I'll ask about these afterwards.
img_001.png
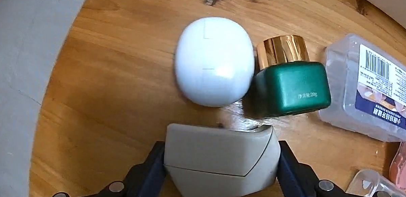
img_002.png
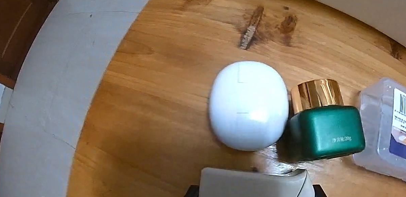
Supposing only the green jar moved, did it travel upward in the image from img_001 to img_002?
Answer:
no
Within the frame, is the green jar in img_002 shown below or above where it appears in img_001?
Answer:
below
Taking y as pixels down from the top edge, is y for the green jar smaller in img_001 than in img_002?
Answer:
yes
